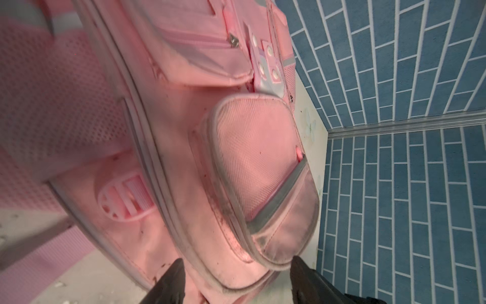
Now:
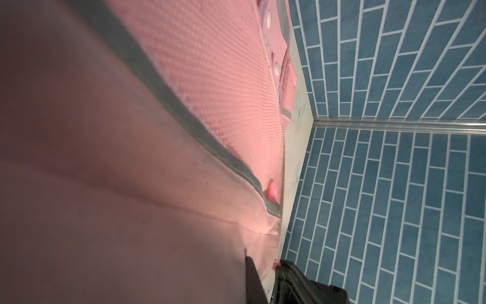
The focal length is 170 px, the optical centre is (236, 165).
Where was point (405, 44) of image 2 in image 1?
[400, 51]
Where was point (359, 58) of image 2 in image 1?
[359, 70]
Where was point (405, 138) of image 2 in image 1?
[431, 136]
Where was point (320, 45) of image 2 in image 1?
[318, 68]
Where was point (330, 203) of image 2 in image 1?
[361, 214]
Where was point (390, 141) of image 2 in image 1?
[416, 142]
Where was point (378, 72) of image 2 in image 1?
[381, 79]
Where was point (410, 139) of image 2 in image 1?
[437, 137]
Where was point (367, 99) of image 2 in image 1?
[378, 105]
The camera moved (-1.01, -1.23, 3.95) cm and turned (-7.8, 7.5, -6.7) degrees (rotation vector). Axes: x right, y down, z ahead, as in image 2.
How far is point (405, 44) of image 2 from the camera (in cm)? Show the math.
In image 1: (400, 51)
Lens distortion: small, but non-square pixels can throw off triangulation
Estimated depth ~ 39.4 cm
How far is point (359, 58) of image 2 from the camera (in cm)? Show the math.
In image 1: (359, 70)
Lens distortion: small, but non-square pixels can throw off triangulation
Estimated depth ~ 45.8 cm
